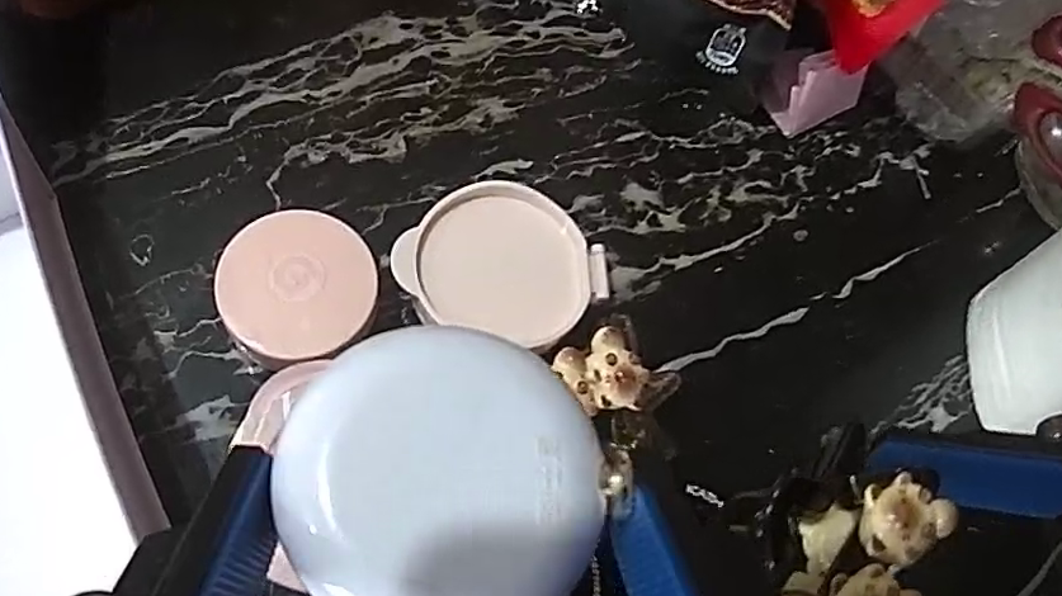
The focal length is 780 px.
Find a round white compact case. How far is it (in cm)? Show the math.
Position in the image: (440, 506)
Edge pixels: (272, 490), (600, 490)
Apparent size = 600 - 272 = 328 px
True size: about 4.7 cm
Distance = focal length * true size / apparent size = 780 * 4.7 / 328 = 11.2 cm
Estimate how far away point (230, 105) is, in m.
0.287
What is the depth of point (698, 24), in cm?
29.3
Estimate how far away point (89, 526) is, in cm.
20.9
